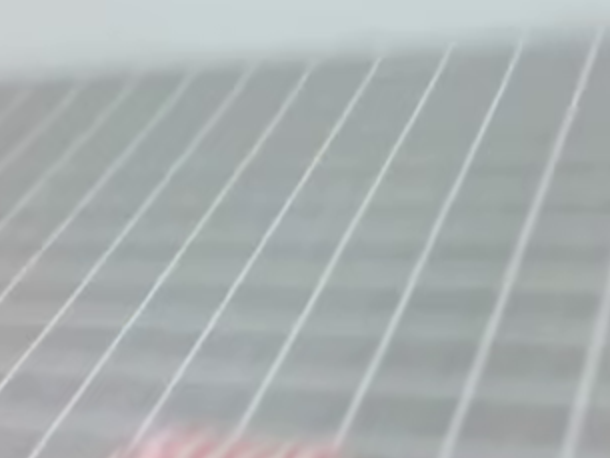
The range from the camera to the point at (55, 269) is 67 cm.
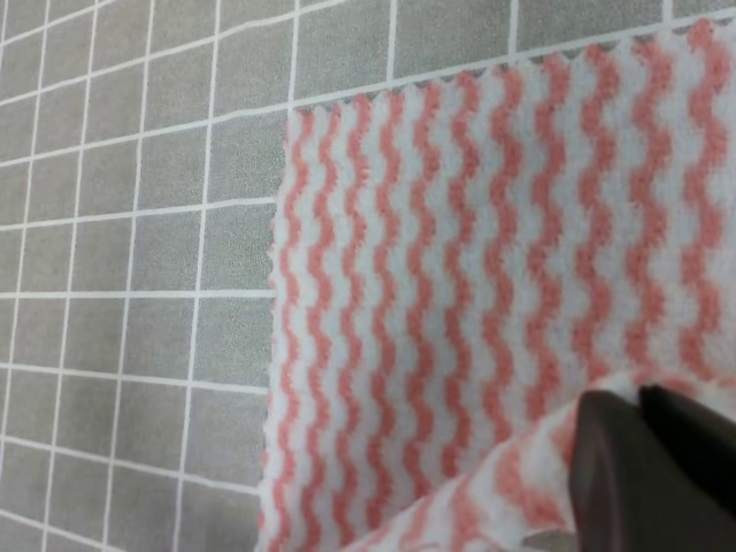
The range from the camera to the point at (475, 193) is 23 cm.
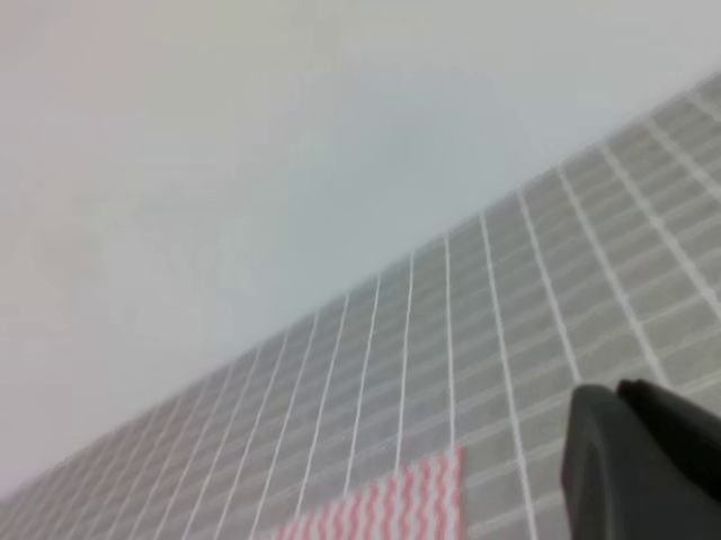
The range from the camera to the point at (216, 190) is 73 cm.
